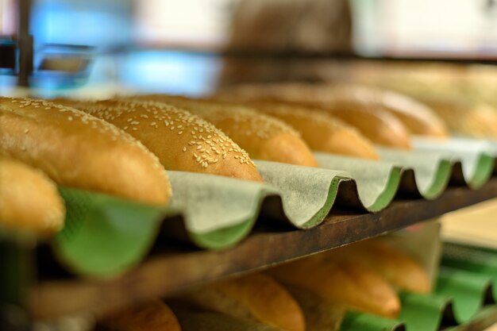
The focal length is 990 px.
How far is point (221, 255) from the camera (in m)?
0.684
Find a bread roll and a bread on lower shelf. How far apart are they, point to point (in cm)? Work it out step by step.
Bread roll: pixel (175, 137), depth ≈ 81.7 cm
Bread on lower shelf: pixel (342, 284), depth ≈ 97.5 cm
Difference in the image plane ≈ 20.7 cm
Depth difference = 97.5 - 81.7 = 15.8 cm
Total distance = √(difference in the image plane² + depth difference²) = √(20.7² + 15.8²) = 26.0 cm
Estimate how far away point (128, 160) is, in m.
0.713
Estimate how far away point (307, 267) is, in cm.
100.4
